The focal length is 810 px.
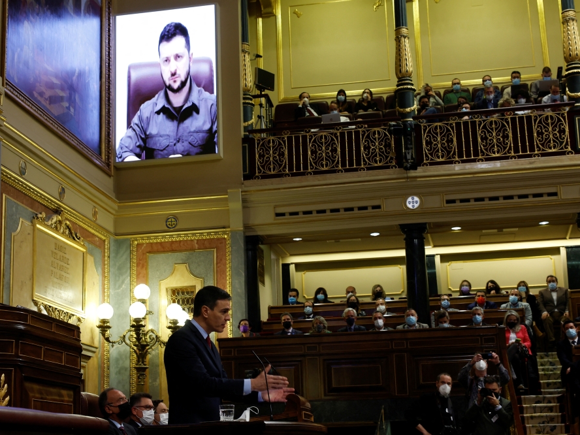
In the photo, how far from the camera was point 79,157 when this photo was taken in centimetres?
1102

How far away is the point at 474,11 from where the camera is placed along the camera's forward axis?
16.4m

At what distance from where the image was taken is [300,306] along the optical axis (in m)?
13.1

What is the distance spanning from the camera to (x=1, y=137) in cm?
849

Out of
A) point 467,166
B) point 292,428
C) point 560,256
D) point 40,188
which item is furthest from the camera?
point 560,256

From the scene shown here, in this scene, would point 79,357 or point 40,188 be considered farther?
point 40,188

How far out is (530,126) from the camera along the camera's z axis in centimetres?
1194

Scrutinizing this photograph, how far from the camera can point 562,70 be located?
1467cm

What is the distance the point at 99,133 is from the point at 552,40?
9.33m

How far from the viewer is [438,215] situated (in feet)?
39.3

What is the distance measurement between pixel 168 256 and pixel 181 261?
9.1 inches

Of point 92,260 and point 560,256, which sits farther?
point 560,256

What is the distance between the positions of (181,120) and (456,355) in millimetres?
5742

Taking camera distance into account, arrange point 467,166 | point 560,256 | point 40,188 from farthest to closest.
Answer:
point 560,256 > point 467,166 > point 40,188

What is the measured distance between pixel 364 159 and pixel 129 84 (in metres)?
3.88

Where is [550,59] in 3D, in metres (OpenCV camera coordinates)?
(5.16, -3.14, 15.95)

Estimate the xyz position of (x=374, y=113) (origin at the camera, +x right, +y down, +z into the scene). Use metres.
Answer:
(1.36, -1.68, 12.96)

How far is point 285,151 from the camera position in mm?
12391

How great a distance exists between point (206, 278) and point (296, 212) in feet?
5.53

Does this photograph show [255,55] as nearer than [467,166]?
No

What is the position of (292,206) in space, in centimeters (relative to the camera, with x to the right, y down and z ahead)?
(3, -17, 1225)

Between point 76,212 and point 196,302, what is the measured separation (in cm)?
760

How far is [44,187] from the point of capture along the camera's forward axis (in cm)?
986
